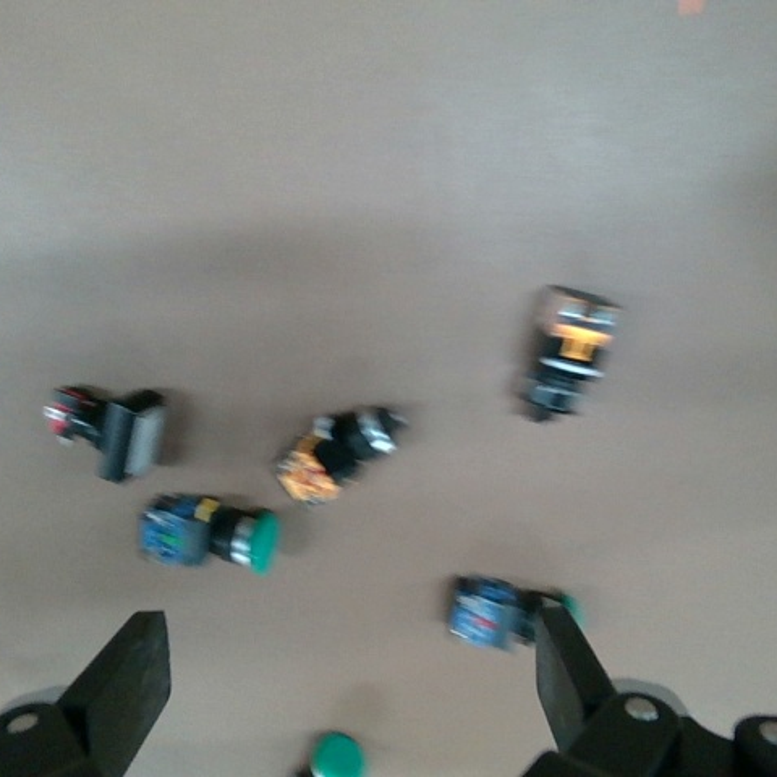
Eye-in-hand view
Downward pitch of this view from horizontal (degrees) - 73 deg
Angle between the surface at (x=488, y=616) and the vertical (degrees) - 79 deg
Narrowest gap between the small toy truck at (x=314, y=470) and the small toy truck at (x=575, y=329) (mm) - 70 millimetres
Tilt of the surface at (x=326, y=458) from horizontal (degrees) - 5 deg
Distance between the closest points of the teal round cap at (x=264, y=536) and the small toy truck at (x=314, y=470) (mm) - 25 millimetres
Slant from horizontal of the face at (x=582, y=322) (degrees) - 15 deg
